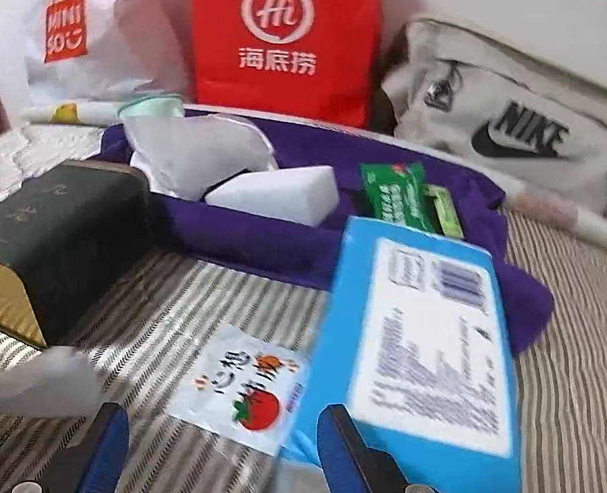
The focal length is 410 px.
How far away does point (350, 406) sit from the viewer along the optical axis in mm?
131

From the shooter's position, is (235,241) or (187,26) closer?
(235,241)

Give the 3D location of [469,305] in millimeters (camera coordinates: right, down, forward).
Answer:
(80, 25, 184)

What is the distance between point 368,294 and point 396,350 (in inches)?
1.30

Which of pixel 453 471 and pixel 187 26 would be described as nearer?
pixel 453 471

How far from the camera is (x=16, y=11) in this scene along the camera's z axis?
57.6 centimetres

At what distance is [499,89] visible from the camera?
1.345ft

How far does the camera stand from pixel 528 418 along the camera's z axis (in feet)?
0.676

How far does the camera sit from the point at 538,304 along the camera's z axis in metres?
0.231

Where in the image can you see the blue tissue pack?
[416,347]

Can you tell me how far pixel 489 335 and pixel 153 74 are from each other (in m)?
0.501

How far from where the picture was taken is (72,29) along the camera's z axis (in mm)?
427

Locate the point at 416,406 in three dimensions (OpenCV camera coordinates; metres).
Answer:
(0.042, 0.054, 0.133)

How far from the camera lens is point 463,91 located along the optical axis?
427mm

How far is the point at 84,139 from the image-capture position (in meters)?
0.458

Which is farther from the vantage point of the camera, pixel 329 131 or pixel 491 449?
pixel 329 131

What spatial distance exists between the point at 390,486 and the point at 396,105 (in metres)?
0.479

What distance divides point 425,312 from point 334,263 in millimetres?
94
